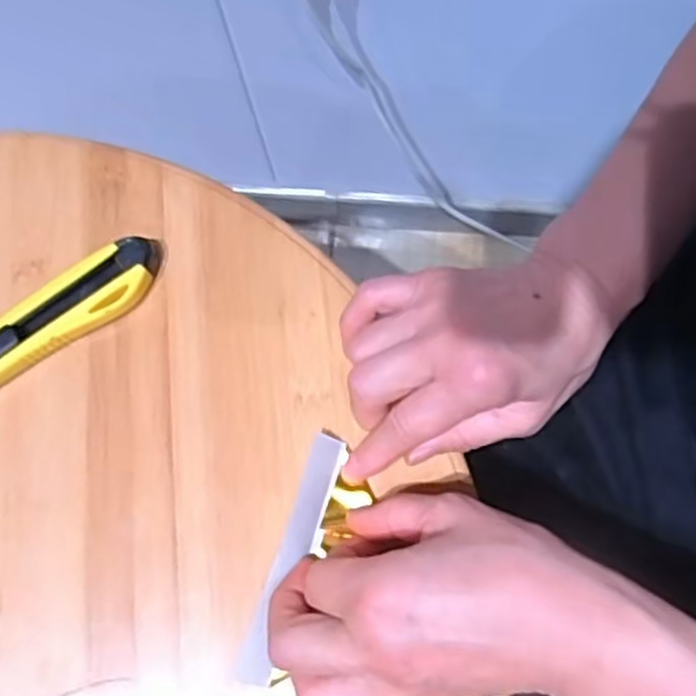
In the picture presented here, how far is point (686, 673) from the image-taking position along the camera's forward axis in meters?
0.260

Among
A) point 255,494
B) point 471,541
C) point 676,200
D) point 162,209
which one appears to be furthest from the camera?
point 162,209

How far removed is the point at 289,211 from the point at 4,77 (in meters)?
0.344

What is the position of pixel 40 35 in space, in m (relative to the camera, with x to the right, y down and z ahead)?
(-0.293, -0.302, 0.707)

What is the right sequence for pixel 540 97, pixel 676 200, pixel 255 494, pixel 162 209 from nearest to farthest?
pixel 676 200
pixel 255 494
pixel 162 209
pixel 540 97

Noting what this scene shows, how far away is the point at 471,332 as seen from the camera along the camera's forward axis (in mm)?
320

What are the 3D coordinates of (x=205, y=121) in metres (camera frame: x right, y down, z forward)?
(-0.155, -0.251, 0.801)

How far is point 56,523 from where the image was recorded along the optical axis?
378 mm

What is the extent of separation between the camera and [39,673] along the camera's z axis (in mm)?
359

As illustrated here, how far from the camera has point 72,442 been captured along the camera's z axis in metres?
0.389

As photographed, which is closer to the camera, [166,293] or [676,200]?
[676,200]

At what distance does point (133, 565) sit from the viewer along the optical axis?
0.371 m

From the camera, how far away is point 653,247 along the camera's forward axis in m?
0.345

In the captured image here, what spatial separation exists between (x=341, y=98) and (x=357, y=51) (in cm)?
7.2

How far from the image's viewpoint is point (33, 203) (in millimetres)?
427

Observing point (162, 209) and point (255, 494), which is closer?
point (255, 494)

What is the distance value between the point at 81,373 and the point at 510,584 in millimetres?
246

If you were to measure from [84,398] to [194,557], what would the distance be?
101mm

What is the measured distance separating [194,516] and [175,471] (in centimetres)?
2.5

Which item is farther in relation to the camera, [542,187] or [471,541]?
[542,187]

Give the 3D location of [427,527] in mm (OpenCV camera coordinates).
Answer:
(35, 77, 318)

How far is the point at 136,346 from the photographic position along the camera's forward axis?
0.401 m
